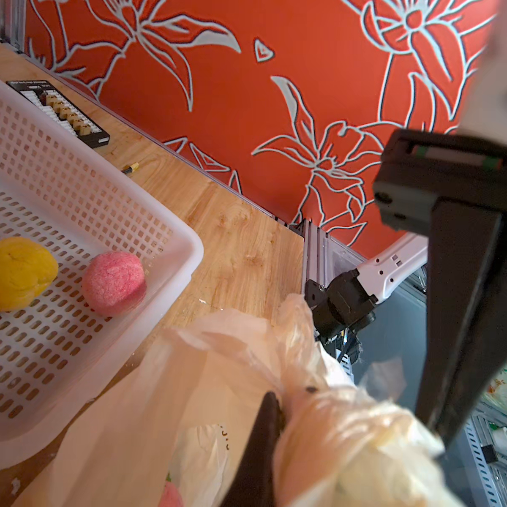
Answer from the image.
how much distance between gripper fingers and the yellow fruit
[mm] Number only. 311
